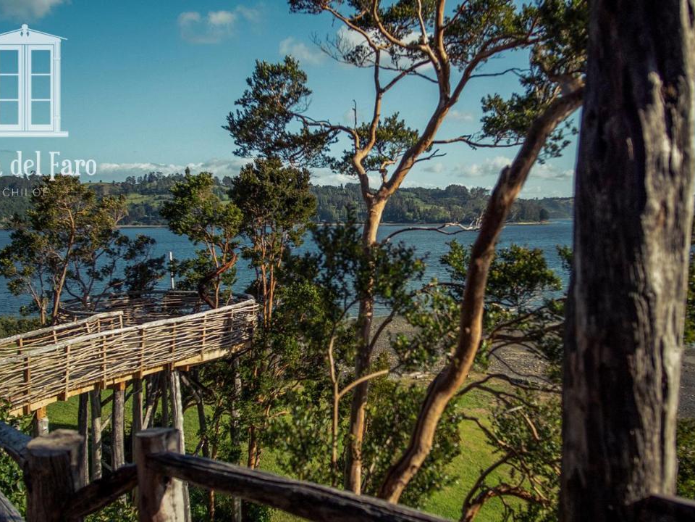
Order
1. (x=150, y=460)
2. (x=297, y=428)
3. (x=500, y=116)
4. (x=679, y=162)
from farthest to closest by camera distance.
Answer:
(x=500, y=116) → (x=297, y=428) → (x=150, y=460) → (x=679, y=162)

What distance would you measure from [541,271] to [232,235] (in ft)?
31.0

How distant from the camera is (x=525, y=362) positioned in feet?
84.4

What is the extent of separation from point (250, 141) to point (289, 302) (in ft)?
12.0

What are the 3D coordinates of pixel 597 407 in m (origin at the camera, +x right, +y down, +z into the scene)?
(0.90, 0.53, 1.88)

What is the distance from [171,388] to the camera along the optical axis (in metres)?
13.0

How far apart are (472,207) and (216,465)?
220 ft

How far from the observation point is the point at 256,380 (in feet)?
41.6

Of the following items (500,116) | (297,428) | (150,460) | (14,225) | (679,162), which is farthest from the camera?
(14,225)

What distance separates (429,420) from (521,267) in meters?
2.53

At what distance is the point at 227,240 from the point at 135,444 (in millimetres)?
12364

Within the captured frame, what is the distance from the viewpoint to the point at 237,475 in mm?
2111

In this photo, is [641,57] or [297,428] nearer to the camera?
[641,57]

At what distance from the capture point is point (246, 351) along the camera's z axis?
13.6m

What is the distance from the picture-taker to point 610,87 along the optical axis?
6.31 ft

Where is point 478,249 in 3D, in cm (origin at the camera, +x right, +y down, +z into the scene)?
(96, -9, 388)

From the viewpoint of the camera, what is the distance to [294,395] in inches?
365

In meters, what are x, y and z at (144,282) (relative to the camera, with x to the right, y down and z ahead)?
(-7.03, 0.75, 19.06)

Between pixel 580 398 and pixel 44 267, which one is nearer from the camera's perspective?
pixel 580 398

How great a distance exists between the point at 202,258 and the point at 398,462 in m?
11.7

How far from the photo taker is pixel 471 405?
2055cm

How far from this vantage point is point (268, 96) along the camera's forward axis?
1101 cm

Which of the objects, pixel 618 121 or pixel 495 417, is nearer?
pixel 618 121
